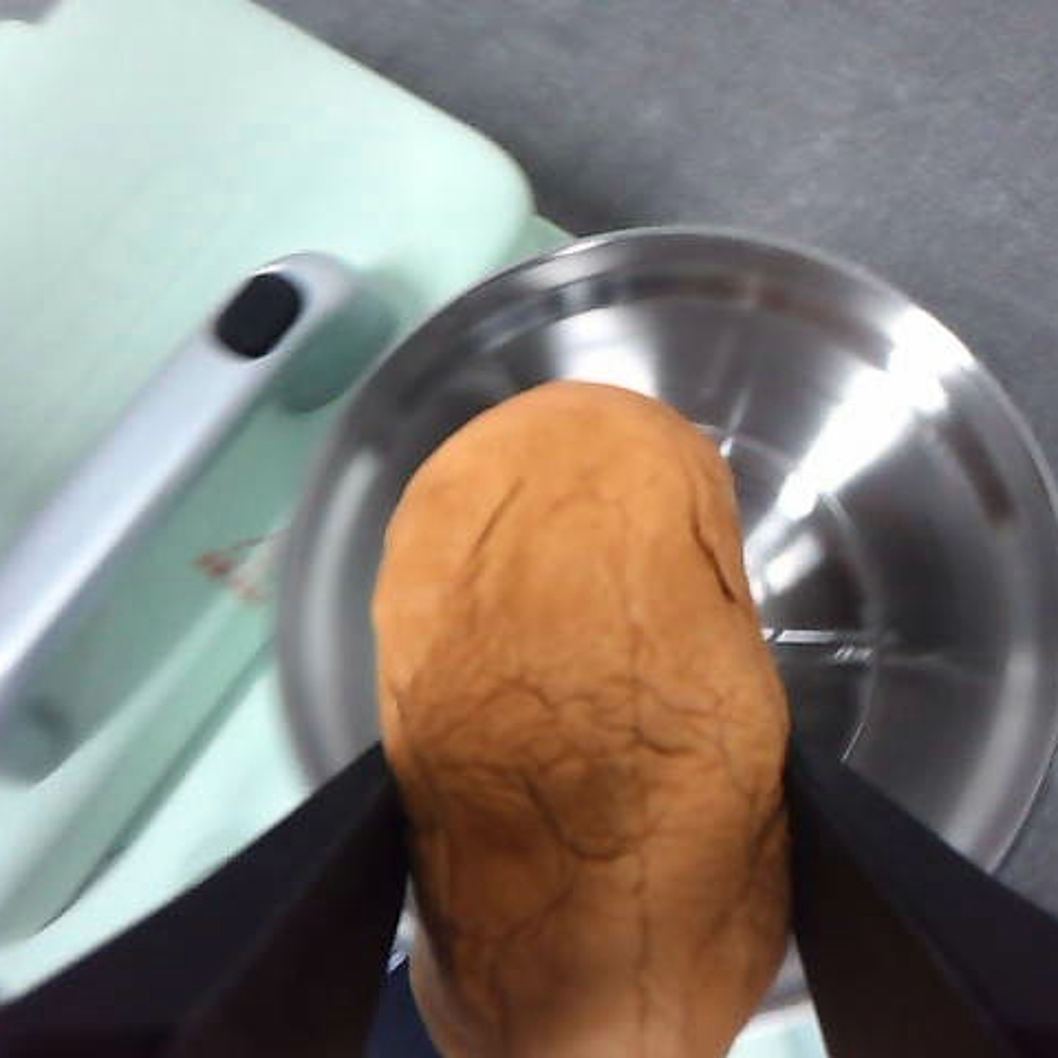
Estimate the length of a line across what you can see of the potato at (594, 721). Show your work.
Actual span ≈ 4.6 cm
Opposite edges: (382, 734), (787, 711)
Span in pixels = sqrt((787 - 382)^2 + (734 - 711)^2) = 406 px
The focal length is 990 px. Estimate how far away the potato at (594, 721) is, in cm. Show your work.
Distance from the camera = focal length * actual span / span in pixels = 990 * 4.6 / 406 = 11.2 cm
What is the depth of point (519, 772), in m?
0.105
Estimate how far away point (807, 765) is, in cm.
10.8
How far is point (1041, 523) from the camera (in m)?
0.191
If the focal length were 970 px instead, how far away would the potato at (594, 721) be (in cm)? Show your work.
Distance from the camera = focal length * actual span / span in pixels = 970 * 4.6 / 406 = 11.0 cm
